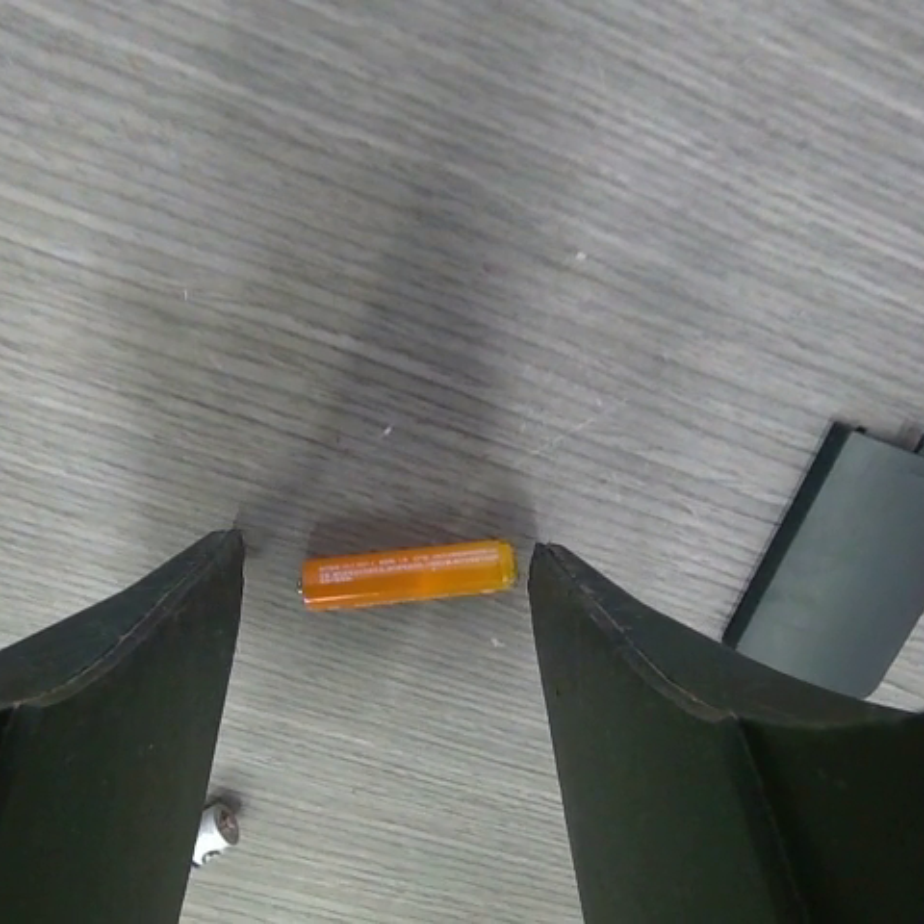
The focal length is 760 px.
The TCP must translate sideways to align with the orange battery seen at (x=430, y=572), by 0.9cm right.
